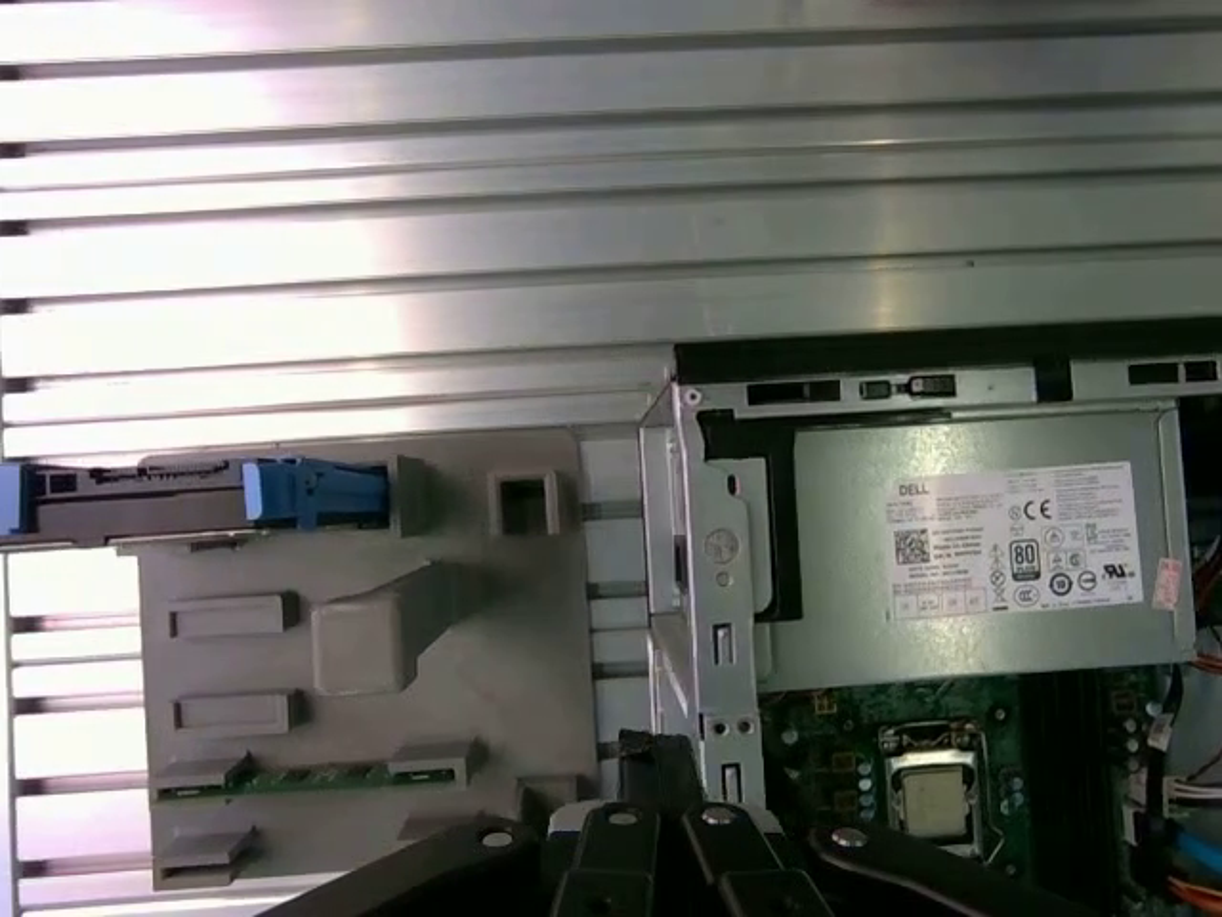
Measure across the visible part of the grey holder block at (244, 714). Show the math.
Physical size ≈ 6.0 cm
Opposite edges: (174, 718), (302, 712)
Size in the image = √((302 − 174)² + (718 − 712)²) = 128 px
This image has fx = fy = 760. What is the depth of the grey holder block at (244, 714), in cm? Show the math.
Distance = focal length × physical size / size in the image = 760 × 6.0 / 128 = 35.6 cm
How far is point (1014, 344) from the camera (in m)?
0.214
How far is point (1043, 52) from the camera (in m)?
0.392
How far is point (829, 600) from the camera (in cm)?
22.1
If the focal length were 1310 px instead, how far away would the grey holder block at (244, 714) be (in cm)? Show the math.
Distance = focal length × physical size / size in the image = 1310 × 6.0 / 128 = 61.4 cm
